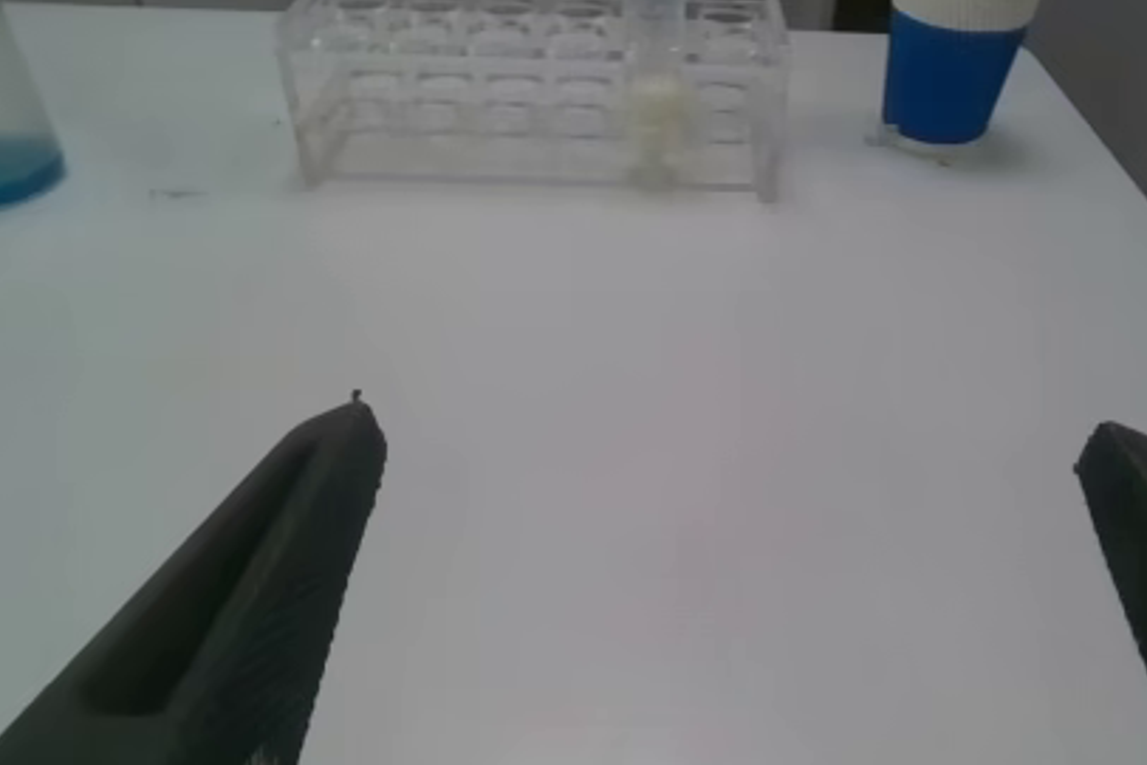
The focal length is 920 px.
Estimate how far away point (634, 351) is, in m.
0.371
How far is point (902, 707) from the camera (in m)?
0.258
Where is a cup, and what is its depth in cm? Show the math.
Pixel: (964, 7)
Edge pixels: (891, 50), (1012, 62)
Apparent span = sqrt((1012 - 891)**2 + (62 - 50)**2) = 122 px
Physical span ~ 6.2 cm
Depth = focal length * physical span / apparent span = 920 * 6.2 / 122 = 46.8 cm
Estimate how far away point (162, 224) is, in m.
0.430
